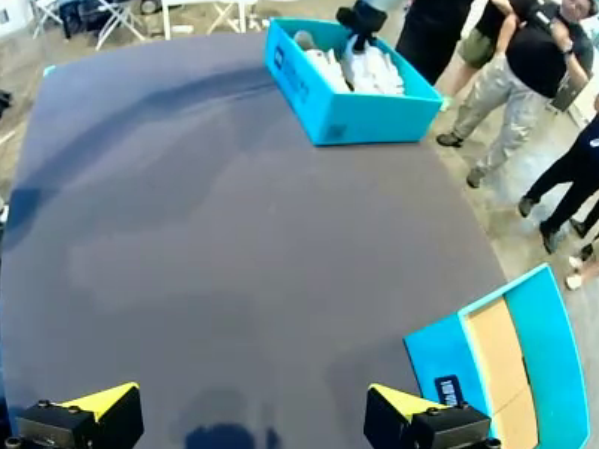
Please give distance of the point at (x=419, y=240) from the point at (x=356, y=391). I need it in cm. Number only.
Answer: 30.8
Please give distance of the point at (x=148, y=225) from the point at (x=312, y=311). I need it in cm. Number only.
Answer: 29.6
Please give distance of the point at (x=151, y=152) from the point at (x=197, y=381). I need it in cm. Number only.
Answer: 42.8
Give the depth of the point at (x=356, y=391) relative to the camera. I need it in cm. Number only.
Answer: 40.6
